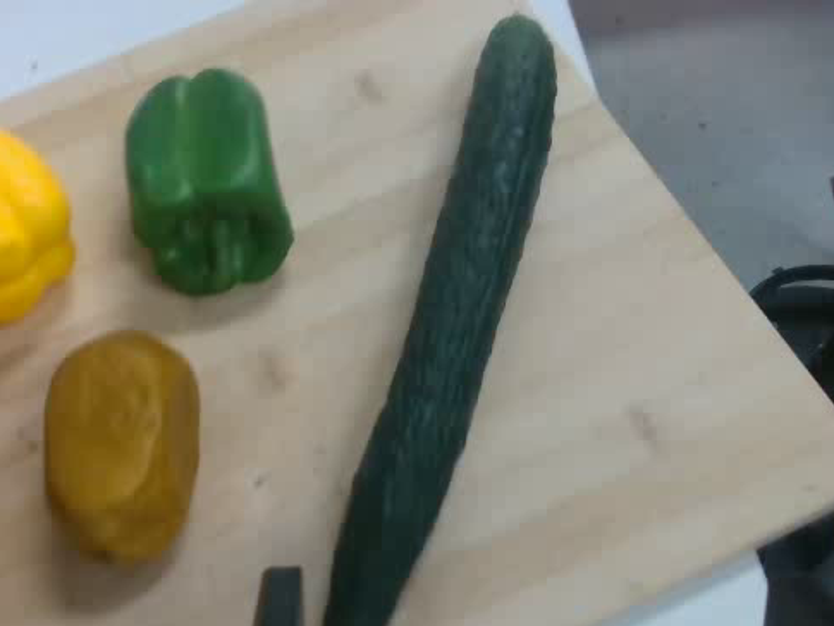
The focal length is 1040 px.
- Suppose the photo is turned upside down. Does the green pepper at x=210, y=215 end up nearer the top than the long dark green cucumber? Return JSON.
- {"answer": "no"}
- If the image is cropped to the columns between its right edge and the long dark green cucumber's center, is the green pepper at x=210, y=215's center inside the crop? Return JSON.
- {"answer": "no"}
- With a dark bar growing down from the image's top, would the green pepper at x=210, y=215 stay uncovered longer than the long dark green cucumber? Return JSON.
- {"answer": "no"}
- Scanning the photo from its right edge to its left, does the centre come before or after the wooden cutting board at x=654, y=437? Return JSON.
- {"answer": "after"}
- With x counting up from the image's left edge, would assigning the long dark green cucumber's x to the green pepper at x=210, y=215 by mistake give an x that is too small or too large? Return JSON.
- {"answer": "too large"}
